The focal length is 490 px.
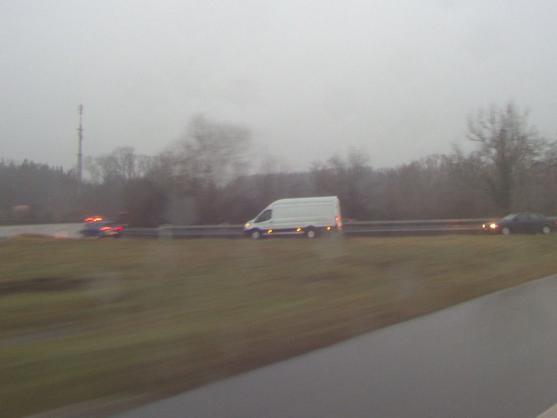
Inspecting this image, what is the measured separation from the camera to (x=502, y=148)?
44259 mm

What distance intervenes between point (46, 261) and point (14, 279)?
14.7 feet

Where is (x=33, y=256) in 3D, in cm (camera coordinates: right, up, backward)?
(-919, -173, -1836)

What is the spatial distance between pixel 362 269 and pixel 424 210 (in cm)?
2907

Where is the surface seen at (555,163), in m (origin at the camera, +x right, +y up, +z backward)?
(21.93, 3.52, -39.43)

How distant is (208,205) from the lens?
44.8 metres

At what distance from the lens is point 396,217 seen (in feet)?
127

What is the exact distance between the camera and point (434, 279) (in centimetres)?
992

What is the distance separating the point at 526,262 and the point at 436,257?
217cm

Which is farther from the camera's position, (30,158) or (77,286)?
(30,158)

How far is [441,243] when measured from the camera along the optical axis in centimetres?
1806

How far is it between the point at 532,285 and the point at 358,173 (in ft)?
117

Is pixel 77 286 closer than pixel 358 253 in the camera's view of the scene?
Yes

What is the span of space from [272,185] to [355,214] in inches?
299

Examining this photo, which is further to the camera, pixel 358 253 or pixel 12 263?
pixel 12 263

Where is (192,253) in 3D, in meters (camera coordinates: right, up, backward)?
(-3.00, -1.50, -17.11)

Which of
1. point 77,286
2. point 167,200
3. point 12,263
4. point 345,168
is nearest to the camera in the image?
point 77,286

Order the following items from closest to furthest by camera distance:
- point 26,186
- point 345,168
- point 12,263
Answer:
point 12,263, point 26,186, point 345,168

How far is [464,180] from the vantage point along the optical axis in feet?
150

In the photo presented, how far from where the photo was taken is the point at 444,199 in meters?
38.6

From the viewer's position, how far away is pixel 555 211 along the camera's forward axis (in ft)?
130

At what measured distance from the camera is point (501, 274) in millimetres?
10277

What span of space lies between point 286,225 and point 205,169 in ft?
46.6
